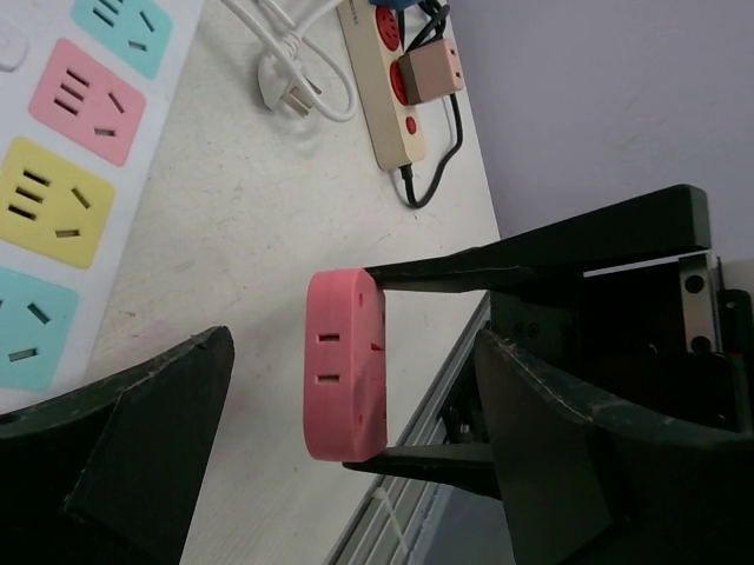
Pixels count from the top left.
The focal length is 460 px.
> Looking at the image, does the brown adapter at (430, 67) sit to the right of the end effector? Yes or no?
Yes
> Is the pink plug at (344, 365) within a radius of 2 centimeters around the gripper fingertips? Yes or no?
Yes
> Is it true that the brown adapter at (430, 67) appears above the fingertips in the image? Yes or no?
Yes.
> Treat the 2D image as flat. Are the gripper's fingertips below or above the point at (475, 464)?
In the 2D image, the gripper's fingertips are above the point at (475, 464).
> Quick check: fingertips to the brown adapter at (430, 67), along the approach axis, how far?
Around 29.3 centimeters forward.
